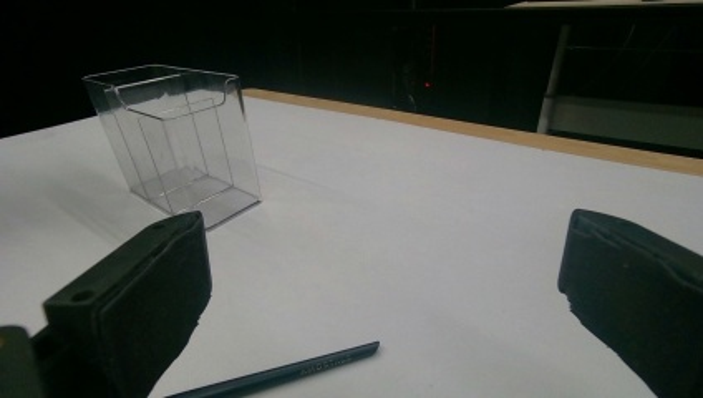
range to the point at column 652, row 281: 6.4 cm.
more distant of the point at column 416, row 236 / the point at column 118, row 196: The point at column 118, row 196.
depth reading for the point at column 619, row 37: 138.9 cm.
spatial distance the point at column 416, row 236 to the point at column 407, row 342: 9.0 cm.
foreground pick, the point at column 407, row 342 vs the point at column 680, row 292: The point at column 680, row 292.
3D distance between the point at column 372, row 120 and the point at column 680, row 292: 43.6 cm.
